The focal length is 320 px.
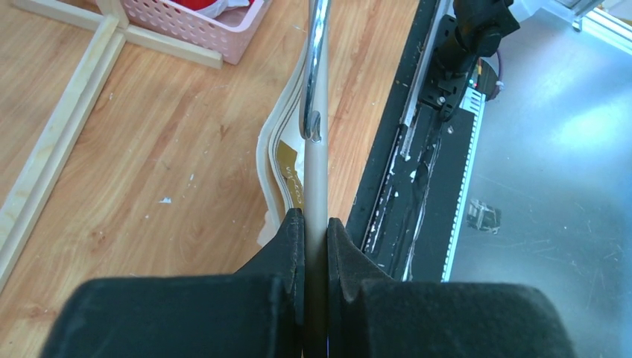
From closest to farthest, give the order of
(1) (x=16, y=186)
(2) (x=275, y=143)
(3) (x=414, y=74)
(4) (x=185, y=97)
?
(2) (x=275, y=143) < (1) (x=16, y=186) < (4) (x=185, y=97) < (3) (x=414, y=74)

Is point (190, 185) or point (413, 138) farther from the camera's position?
point (413, 138)

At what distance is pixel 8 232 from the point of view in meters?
0.320

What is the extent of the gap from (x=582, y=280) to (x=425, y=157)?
1.027 ft

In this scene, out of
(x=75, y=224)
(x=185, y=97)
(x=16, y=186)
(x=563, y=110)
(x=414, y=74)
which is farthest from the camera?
(x=563, y=110)

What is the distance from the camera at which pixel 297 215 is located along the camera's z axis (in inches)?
5.09

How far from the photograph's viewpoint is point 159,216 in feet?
1.275

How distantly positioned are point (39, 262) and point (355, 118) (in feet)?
1.411

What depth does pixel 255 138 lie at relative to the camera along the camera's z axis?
44.4cm

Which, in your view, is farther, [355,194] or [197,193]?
[355,194]

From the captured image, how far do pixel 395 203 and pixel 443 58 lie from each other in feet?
0.856

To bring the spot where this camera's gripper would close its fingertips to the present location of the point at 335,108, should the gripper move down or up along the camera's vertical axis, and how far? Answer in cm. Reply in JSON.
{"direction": "up", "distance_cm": 13.0}

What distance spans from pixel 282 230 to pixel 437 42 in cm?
54.0

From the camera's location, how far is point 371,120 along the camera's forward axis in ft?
1.627

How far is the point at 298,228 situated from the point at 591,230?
0.619 m

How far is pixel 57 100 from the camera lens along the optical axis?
15.69 inches

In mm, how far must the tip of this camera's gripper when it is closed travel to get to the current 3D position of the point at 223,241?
282

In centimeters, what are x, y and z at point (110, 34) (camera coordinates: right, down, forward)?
(-26.5, -18.5, 39.9)

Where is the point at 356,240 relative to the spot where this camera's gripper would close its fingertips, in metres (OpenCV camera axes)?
(0.049, 0.061, 0.292)

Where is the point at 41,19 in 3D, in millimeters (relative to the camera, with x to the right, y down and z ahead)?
(-371, -215, 422)

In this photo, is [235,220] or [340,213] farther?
[340,213]

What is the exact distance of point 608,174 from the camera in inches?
22.65

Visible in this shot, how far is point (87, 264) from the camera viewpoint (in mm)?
357

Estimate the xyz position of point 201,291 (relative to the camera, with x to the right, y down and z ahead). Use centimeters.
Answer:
(-1.3, 1.2, 3.4)

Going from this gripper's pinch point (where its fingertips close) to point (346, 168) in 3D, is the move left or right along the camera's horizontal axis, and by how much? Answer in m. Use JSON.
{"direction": "right", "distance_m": 0.037}

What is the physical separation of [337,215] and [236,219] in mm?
133

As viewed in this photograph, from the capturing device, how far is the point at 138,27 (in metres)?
0.439
